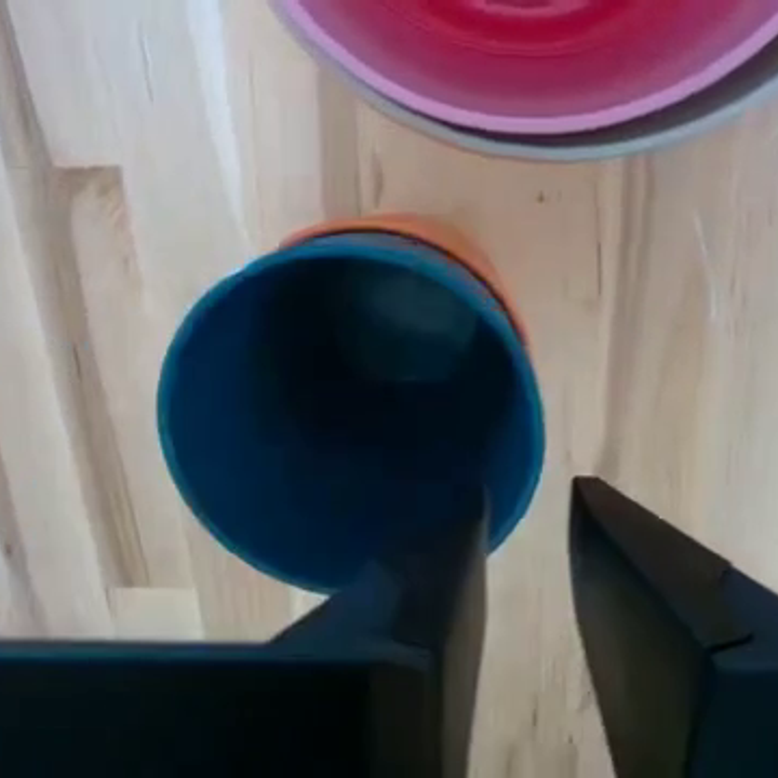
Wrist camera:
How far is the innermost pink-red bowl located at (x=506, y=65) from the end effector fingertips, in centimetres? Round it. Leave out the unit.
13
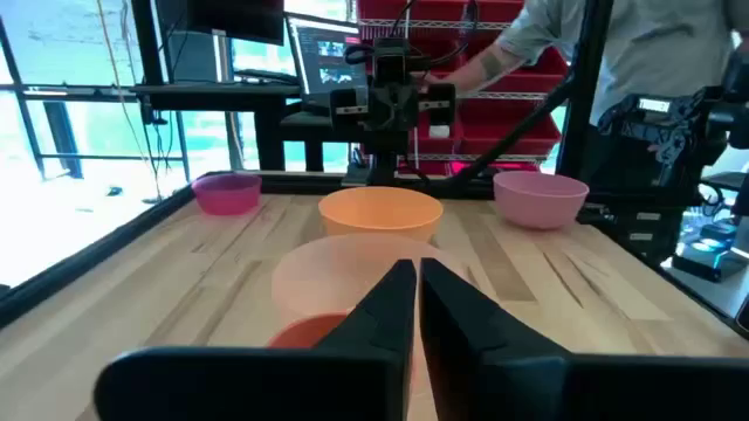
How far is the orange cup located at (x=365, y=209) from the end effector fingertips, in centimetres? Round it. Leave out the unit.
44
